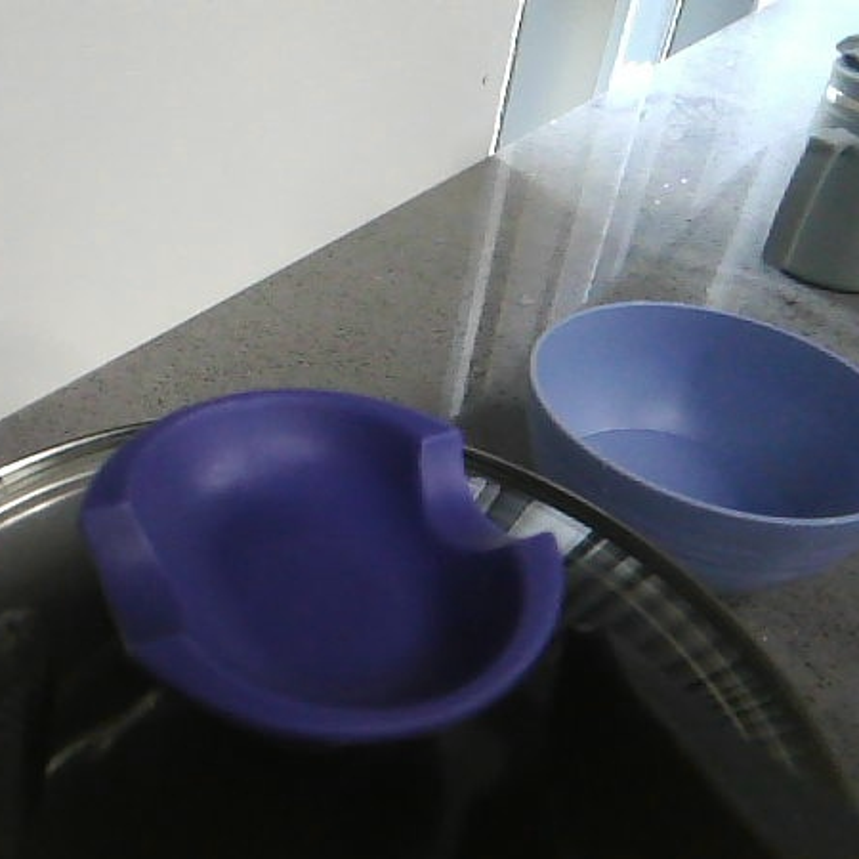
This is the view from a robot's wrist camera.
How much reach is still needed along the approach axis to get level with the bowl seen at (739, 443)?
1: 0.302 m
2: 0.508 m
1: 0.302 m
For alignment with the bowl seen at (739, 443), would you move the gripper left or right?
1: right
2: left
1: right
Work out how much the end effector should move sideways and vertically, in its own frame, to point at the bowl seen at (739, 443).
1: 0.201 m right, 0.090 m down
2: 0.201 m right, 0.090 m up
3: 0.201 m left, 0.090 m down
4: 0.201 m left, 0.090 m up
1: 0.201 m right, 0.090 m down
